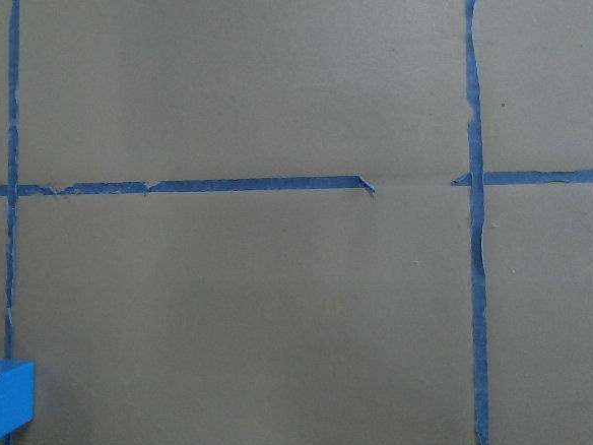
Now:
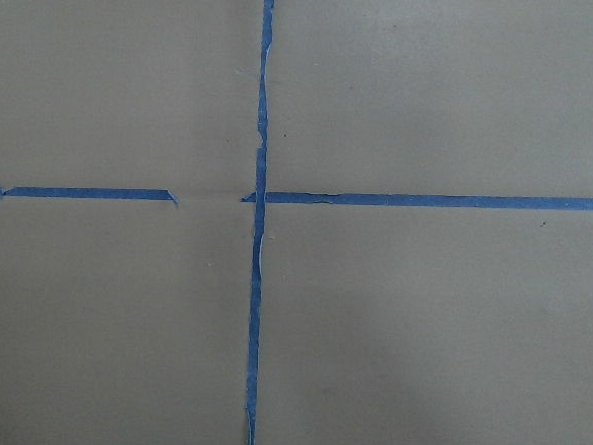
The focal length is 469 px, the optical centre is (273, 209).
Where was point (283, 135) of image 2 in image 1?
[501, 104]
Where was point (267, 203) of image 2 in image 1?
[486, 186]
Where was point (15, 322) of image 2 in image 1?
[173, 343]
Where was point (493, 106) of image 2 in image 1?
out of view
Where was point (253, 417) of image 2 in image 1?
[485, 442]
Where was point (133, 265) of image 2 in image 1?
[320, 268]
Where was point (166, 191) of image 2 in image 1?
[356, 177]
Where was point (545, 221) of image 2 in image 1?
out of view
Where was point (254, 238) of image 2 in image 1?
[472, 228]
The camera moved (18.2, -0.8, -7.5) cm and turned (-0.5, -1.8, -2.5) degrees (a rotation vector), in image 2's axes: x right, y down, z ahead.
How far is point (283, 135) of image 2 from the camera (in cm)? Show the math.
Same point in image 1: (501, 104)
Lens distortion: small
With the camera's turn undone = (501, 104) rotated by (0.5, 1.8, 2.5) degrees = (525, 109)
Shift in x = 525 - 283 = 242 px
Pixels from centre = 525 - 273 = 252 px
Depth = (focal length · move right - pixels from centre · move ahead) / shift = (469 · 18.2 - 252 · (-7.5)) / 242 = (8535.8 - (-1890)) / 242 = 10425.8 / 242 = 43.1 cm
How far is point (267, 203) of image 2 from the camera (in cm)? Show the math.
Same point in image 1: (486, 186)
Lens distortion: small
With the camera's turn undone = (486, 186) rotated by (0.5, 1.8, 2.5) degrees = (505, 191)
Shift in x = 505 - 267 = 238 px
Pixels from centre = 505 - 273 = 232 px
Depth = (focal length · move right - pixels from centre · move ahead) / shift = (469 · 18.2 - 232 · (-7.5)) / 238 = (8535.8 - (-1740)) / 238 = 10275.8 / 238 = 43.2 cm
